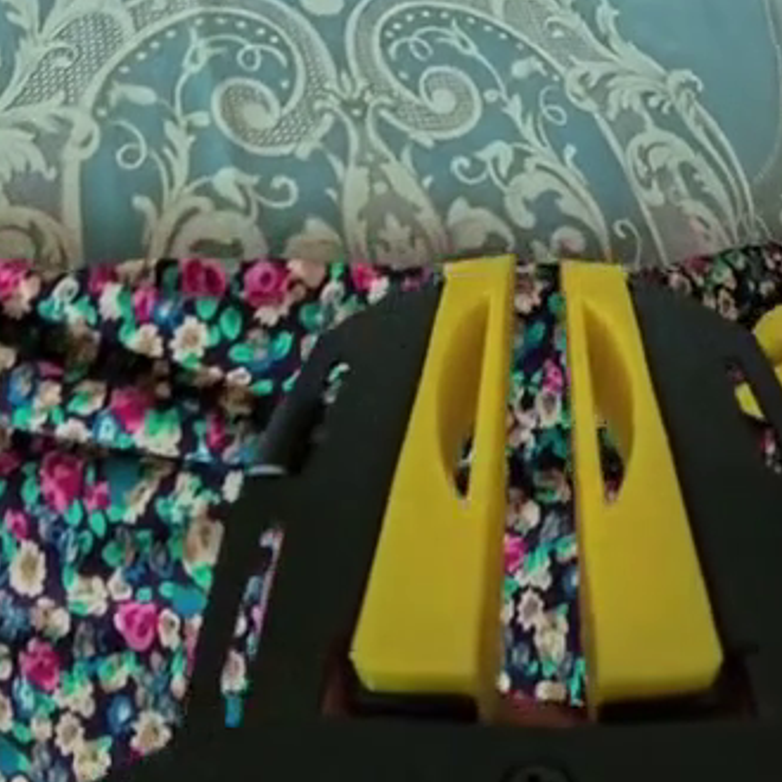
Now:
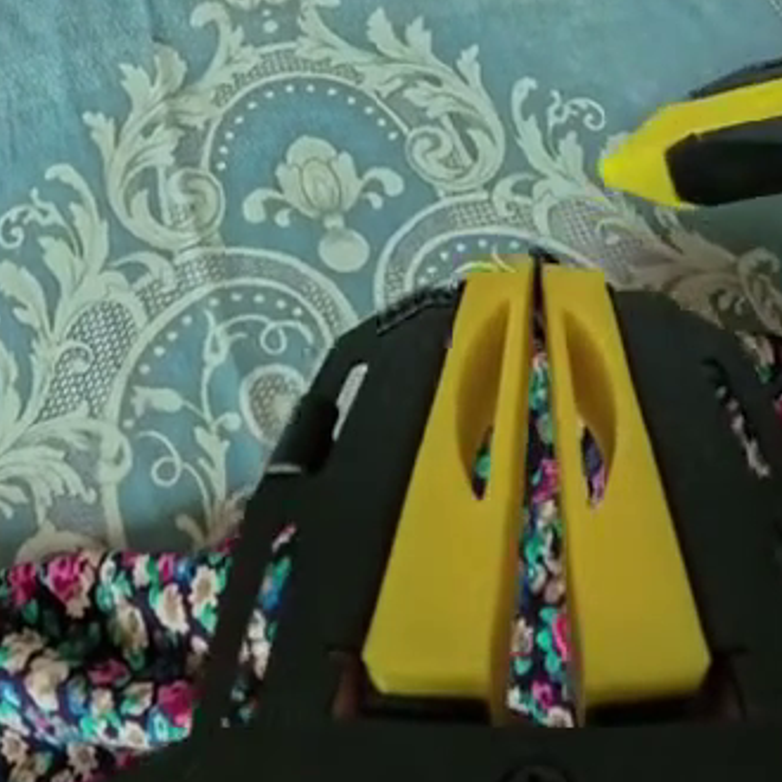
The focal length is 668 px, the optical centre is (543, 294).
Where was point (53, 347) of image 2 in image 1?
[39, 46]
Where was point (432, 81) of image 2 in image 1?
out of view
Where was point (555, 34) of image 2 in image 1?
out of view
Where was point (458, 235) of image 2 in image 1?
[424, 4]
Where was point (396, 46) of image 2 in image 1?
out of view
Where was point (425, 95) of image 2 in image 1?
out of view
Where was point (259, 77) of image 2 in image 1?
out of view
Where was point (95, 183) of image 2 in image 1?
out of view
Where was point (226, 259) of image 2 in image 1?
out of view
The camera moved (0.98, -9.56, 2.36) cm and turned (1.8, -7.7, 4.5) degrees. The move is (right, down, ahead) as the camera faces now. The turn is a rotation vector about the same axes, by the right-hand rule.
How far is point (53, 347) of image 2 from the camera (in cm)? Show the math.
In image 1: (39, 46)
Lens distortion: too large to triangulate
Estimated depth ~ 21.2 cm
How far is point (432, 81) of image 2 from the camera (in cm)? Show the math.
In image 1: out of view, so can't triangulate
Estimated depth ~ 29.0 cm
